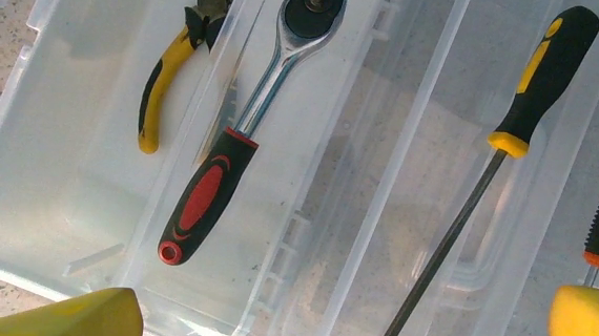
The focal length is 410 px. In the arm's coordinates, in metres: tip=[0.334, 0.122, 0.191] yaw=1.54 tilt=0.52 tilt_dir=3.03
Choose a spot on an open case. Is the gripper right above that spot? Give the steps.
Open case: pixel (63, 246)
Going straight down, the gripper lands at: (329, 223)
Offset right in the image ~ -0.161 m
Offset up in the image ~ -0.010 m
Image right, in the arm's axes = (cos(yaw), sin(yaw)) = (cos(1.54), sin(1.54)) = (0.031, 1.000)
Image up, in the arm's axes = (-sin(yaw), cos(yaw)) = (-1.000, 0.031)
Move = offset right * image right + offset up * image up = -0.161 * (0.031, 1.000) + (-0.010) * (-1.000, 0.031) = (0.005, -0.161) m
Goal = tip + move = (0.334, 0.122) + (0.005, -0.161) = (0.339, -0.039) m
Distance to move = sqrt(0.005**2 + (-0.161)**2) = 0.161 m
Lined up (within 0.02 m)? 0.161 >= 0.02, so no
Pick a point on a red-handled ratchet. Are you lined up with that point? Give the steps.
Red-handled ratchet: pixel (252, 109)
Going straight down, the gripper lands at: (329, 223)
Offset right in the image ~ -0.037 m
Offset up in the image ~ 0.061 m
Image right, in the arm's axes = (cos(yaw), sin(yaw)) = (cos(1.54), sin(1.54)) = (0.031, 1.000)
Image up, in the arm's axes = (-sin(yaw), cos(yaw)) = (-1.000, 0.031)
Move = offset right * image right + offset up * image up = -0.037 * (0.031, 1.000) + 0.061 * (-1.000, 0.031) = (-0.062, -0.035) m
Goal = tip + move = (0.334, 0.122) + (-0.062, -0.035) = (0.272, 0.087) m
Distance to move = sqrt((-0.062)**2 + (-0.035)**2) = 0.071 m
Lined up (within 0.02 m)? 0.071 >= 0.02, so no
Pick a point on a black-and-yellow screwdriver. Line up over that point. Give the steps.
Black-and-yellow screwdriver: pixel (536, 78)
Going straight down, the gripper lands at: (329, 223)
Offset right in the image ~ 0.076 m
Offset up in the image ~ 0.067 m
Image right, in the arm's axes = (cos(yaw), sin(yaw)) = (cos(1.54), sin(1.54)) = (0.031, 1.000)
Image up, in the arm's axes = (-sin(yaw), cos(yaw)) = (-1.000, 0.031)
Move = offset right * image right + offset up * image up = 0.076 * (0.031, 1.000) + 0.067 * (-1.000, 0.031) = (-0.065, 0.078) m
Goal = tip + move = (0.334, 0.122) + (-0.065, 0.078) = (0.269, 0.200) m
Distance to move = sqrt((-0.065)**2 + 0.078**2) = 0.102 m
Lined up before moving (within 0.02 m)? 0.102 >= 0.02, so no
